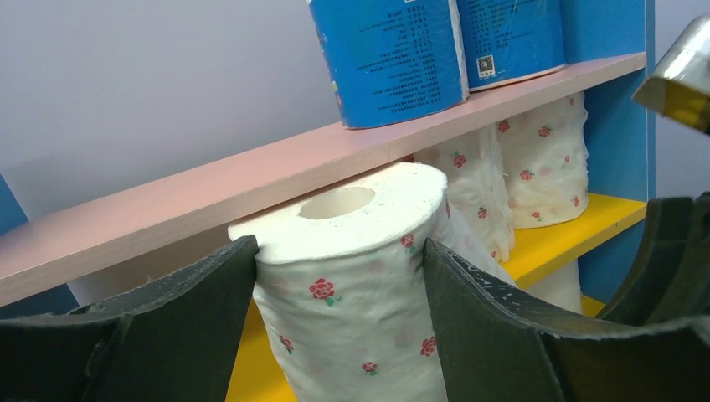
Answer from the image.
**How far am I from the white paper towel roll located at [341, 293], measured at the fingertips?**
Approx. 23 mm.

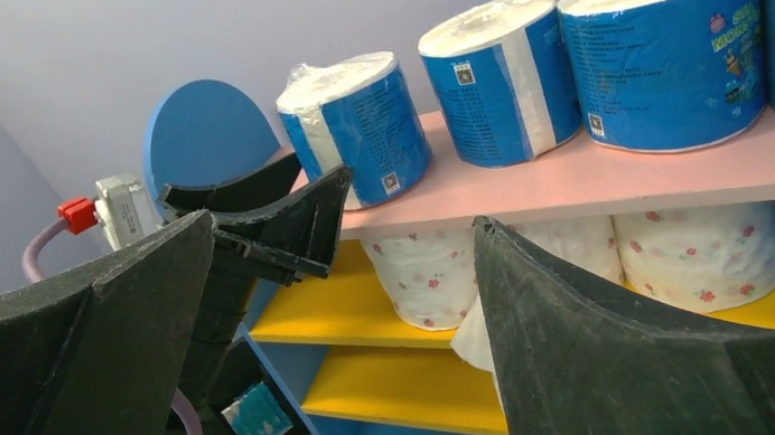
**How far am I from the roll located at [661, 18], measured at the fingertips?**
Approx. 241 mm.

